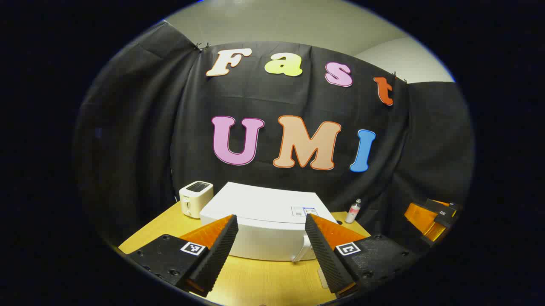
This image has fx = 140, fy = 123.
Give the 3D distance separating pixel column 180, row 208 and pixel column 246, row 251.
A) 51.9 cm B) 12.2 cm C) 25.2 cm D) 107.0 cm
A
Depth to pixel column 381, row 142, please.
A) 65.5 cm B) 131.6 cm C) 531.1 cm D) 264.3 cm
A
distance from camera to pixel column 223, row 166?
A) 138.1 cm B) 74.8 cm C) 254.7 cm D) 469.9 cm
B
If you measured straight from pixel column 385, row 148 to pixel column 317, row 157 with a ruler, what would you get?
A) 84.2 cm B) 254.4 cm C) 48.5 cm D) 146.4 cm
C
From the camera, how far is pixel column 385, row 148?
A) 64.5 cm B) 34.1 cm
A
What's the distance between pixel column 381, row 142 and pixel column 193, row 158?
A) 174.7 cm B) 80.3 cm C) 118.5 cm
C
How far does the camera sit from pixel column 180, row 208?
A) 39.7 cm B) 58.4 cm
B
